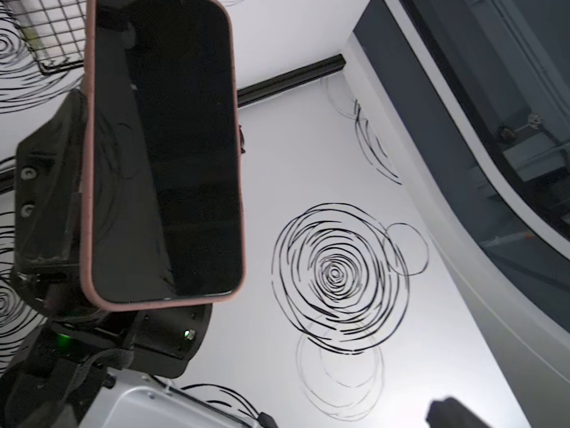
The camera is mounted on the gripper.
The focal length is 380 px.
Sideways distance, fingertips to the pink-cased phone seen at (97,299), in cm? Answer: That's 5.9 centimetres to the left.
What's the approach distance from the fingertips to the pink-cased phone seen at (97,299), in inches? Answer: 2.1 inches or so.
